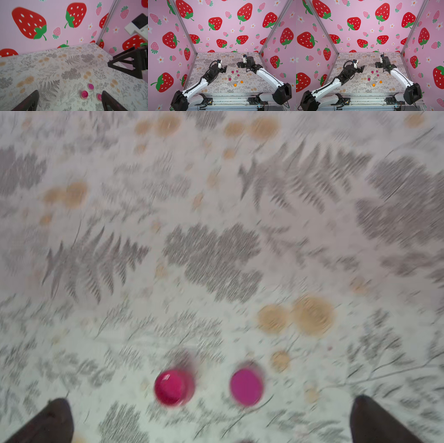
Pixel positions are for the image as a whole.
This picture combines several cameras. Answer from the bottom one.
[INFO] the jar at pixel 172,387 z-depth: 11.2 inches.
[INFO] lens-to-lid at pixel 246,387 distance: 10.8 inches.
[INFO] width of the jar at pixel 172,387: 1.6 inches.
